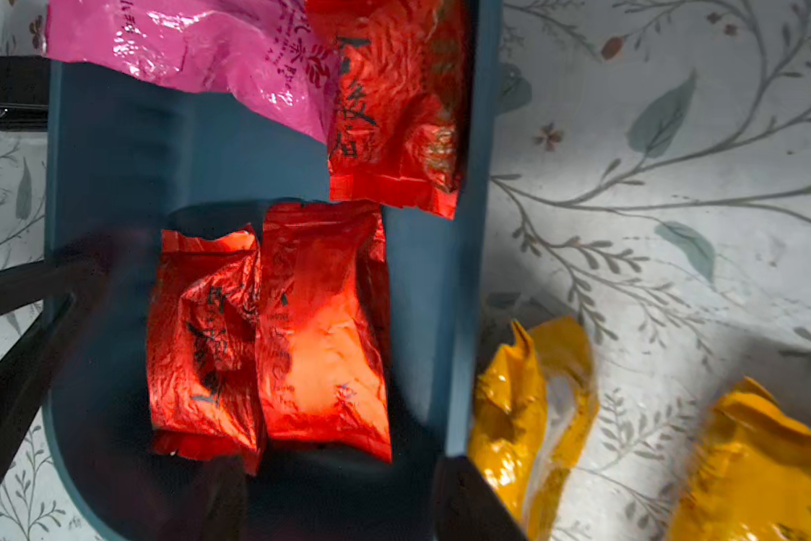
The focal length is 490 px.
**Determine the vertical component, in the gripper camera image, of the red sachet near (396, 23)'s offset from the gripper's pointing line.**
up 6.7 cm

**need to line the fingers up with the pink tea bag near (165, 8), which way, left or right?**
left

**How should I move, left or right, to get my gripper in line with the red sachet near (396, 23)?**
right

**Give the straight-line distance between the red tea bag near (203, 394) and the tool tip.**
about 12.7 cm

**Along the line the hand is pointing, how far ahead of the fingertips does the red sachet near (396, 23) lie?**
about 10.1 cm

**How far from the camera would you say the pink tea bag near (165, 8) is?**
about 17.1 cm

